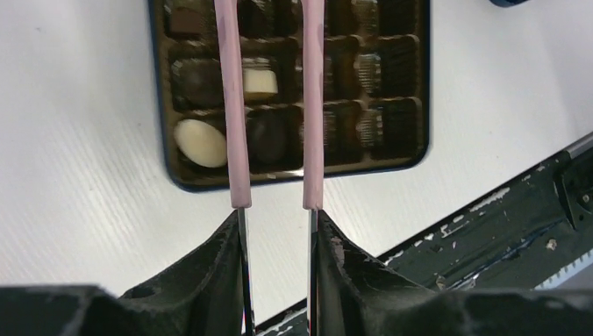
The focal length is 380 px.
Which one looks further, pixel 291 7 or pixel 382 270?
pixel 291 7

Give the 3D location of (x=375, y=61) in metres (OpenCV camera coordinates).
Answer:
(0.056, -0.076, 0.274)

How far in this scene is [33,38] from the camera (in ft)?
0.791

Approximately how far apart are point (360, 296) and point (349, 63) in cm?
23.0

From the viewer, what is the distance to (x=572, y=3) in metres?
0.364

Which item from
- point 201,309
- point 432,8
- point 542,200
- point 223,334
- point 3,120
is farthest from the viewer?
point 542,200

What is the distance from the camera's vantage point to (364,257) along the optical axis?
0.098m

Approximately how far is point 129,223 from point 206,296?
0.755ft

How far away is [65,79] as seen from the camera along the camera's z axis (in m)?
0.249

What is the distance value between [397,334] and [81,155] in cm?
26.8

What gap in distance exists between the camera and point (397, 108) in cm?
27.7

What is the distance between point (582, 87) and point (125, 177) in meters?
0.428

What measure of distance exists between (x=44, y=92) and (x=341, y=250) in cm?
24.3

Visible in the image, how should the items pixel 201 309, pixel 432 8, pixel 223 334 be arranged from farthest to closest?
pixel 432 8 > pixel 223 334 > pixel 201 309

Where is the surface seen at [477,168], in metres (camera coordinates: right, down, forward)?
(0.168, 0.000, 0.356)

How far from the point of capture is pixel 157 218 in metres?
0.278

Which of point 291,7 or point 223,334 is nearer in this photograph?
point 223,334

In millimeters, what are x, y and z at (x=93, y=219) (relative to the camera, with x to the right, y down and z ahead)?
(-146, 37, 265)

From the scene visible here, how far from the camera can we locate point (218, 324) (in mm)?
74

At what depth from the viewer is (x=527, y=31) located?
1.157 feet

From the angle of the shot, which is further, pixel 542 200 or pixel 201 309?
pixel 542 200

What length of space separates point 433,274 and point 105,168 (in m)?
0.295

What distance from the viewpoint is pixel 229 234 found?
0.114m
